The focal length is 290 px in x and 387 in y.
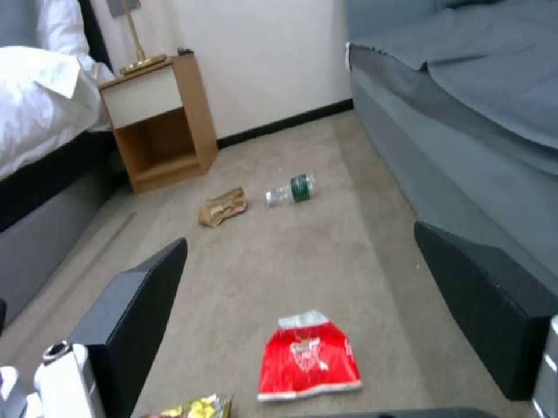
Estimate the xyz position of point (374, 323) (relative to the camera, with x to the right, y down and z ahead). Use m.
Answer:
(0.179, 0.166, 0.535)

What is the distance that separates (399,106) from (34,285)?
1.22 m

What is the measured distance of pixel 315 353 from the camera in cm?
47.1

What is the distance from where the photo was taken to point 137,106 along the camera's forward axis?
1350 mm

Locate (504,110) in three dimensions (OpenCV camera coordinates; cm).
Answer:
(25.4, -8.1, 31.9)

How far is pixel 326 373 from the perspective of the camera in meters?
0.46

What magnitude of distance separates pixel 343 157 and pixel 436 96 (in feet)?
2.33

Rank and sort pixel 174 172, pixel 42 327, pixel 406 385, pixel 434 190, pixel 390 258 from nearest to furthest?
pixel 406 385
pixel 434 190
pixel 390 258
pixel 42 327
pixel 174 172

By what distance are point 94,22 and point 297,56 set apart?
1.10 m

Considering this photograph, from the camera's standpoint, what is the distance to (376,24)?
4.367 ft

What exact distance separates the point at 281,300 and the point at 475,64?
0.49m

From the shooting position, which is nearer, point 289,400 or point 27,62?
point 289,400

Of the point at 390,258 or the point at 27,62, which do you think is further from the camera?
the point at 27,62

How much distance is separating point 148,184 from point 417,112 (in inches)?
53.18

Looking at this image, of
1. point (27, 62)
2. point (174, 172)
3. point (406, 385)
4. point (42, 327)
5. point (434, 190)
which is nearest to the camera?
point (406, 385)

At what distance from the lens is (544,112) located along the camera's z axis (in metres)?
0.27

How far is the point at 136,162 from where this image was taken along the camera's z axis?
1.52 metres

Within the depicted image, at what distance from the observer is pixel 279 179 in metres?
1.17

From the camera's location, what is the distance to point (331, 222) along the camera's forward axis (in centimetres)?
83.2

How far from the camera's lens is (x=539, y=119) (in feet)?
0.90

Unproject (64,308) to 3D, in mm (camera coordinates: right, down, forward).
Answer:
(-653, 235, 865)

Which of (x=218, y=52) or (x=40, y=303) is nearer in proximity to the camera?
(x=40, y=303)

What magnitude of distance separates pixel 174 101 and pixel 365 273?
109.4 cm
